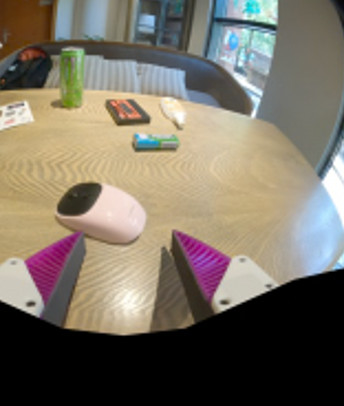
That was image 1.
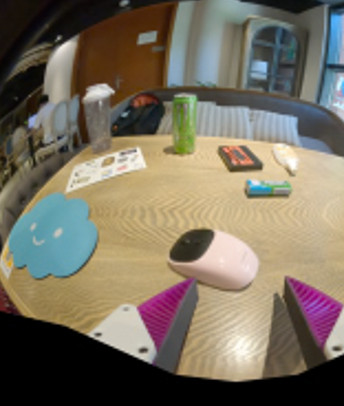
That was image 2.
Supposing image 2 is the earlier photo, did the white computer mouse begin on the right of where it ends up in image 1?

yes

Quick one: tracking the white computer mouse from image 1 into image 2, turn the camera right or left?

right

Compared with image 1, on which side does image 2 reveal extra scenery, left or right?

left

